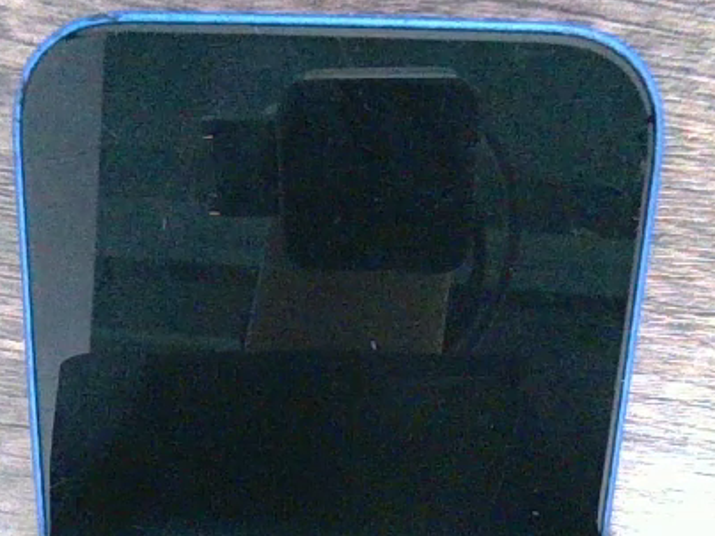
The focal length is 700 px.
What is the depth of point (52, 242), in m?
0.078
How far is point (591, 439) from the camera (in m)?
0.080
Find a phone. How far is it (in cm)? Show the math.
Location: (336, 251)
Endpoints: (31, 389), (625, 389)
Span in pixels = 625 − 31 = 594 px
True span ≈ 6.9 cm
Depth = focal length × true span ÷ span in pixels = 700 × 6.9 ÷ 594 = 8.1 cm
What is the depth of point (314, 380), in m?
0.079
